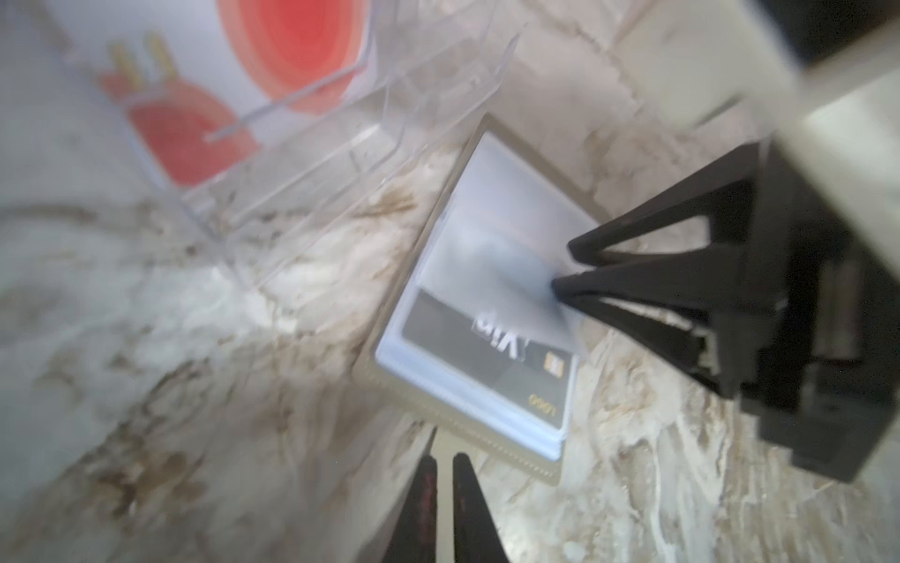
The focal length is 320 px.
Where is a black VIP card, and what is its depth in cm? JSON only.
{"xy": [486, 351], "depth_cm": 14.5}
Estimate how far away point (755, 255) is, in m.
0.090
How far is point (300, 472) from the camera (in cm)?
10.4
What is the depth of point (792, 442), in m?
0.099
